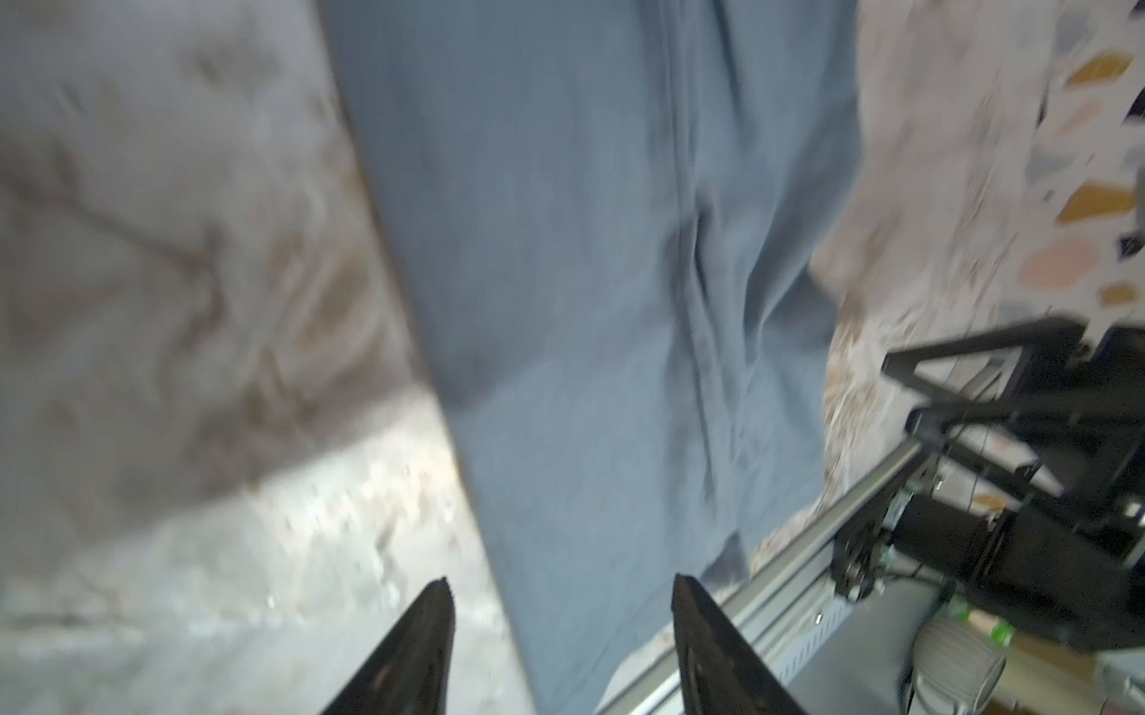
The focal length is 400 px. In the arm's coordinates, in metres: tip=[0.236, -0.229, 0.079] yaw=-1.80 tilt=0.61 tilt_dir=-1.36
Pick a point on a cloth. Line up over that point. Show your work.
Cloth: pixel (610, 157)
Where the gripper would land: (463, 483)
Offset right in the image ≈ 0.058 m
Offset up in the image ≈ 0.110 m
Image right, in the arm's axes = (cos(yaw), sin(yaw)) = (cos(-1.80), sin(-1.80)) = (-0.227, -0.974)
Image up, in the arm's axes = (-sin(yaw), cos(yaw)) = (0.974, -0.227)
Move = offset right × image right + offset up × image up = 0.058 × (-0.227, -0.974) + 0.110 × (0.974, -0.227) = (0.094, -0.081) m
Target = tip + move = (0.236, -0.229) + (0.094, -0.081) = (0.330, -0.310) m
Length of the move = √(0.094² + (-0.081)²) = 0.124 m
Already lined up (within 0.02 m)? 0.124 ≥ 0.02, so no
